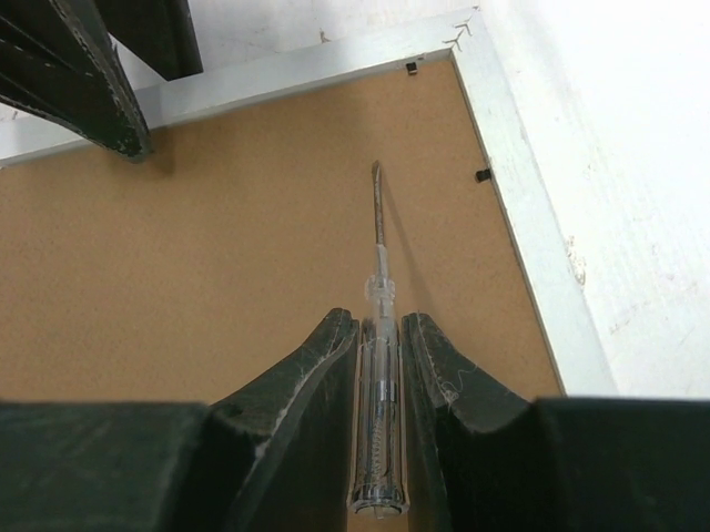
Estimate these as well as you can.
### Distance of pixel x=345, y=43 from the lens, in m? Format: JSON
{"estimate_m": 0.210}

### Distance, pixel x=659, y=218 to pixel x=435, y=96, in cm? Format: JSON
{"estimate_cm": 11.3}

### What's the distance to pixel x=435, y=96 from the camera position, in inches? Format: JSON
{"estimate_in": 8.1}

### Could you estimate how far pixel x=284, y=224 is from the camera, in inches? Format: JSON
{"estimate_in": 7.9}

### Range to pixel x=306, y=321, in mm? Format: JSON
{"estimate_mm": 190}

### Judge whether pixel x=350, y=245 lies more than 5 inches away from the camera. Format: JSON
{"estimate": true}

